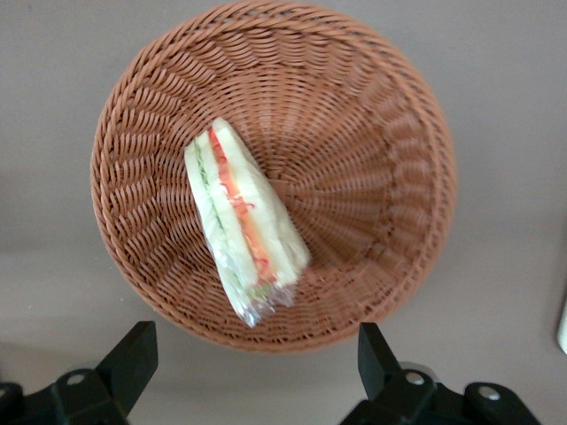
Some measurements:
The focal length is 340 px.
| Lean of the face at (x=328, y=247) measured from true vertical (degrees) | 88 |
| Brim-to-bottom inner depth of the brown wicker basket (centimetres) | 4.5 |
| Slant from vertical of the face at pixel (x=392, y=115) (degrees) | 31 |
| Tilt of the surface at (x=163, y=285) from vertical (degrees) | 29 |
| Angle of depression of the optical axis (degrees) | 71 |
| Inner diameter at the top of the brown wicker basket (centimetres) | 27.3 |
